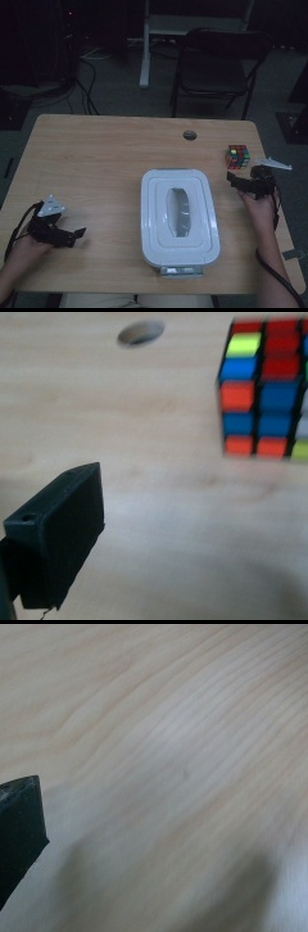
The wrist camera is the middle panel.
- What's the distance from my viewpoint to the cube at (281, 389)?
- Approximately 12.0 centimeters.
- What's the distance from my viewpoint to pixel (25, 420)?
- Approximately 24.4 centimeters.
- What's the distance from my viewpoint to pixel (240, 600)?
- Approximately 11.9 centimeters.
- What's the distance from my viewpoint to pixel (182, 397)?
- Approximately 21.0 centimeters.
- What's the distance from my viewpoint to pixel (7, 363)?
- Approximately 31.6 centimeters.
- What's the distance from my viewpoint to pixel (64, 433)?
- Approximately 22.1 centimeters.
